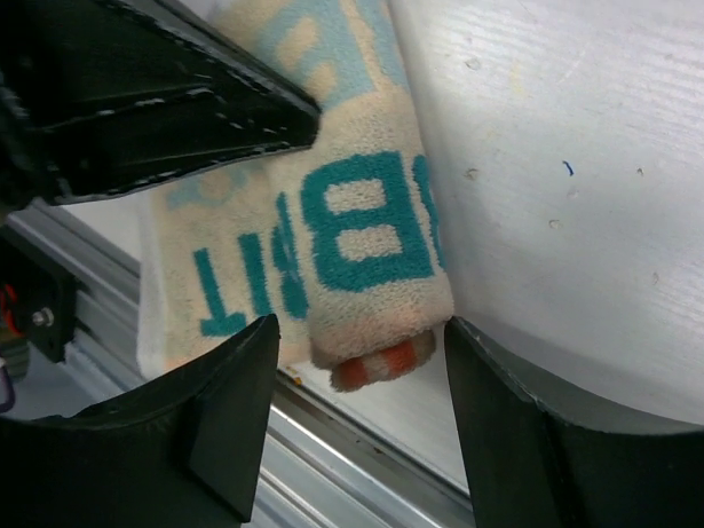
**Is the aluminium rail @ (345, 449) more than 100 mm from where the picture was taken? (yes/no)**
yes

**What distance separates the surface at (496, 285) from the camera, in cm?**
The camera is 15.8 cm from the surface at (496, 285).

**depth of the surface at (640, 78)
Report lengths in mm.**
125 mm.

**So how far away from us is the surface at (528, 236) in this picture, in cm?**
Maybe 14.9 cm.

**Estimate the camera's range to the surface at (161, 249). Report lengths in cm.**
Somewhere near 21.9 cm.

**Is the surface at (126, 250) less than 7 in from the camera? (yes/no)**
no

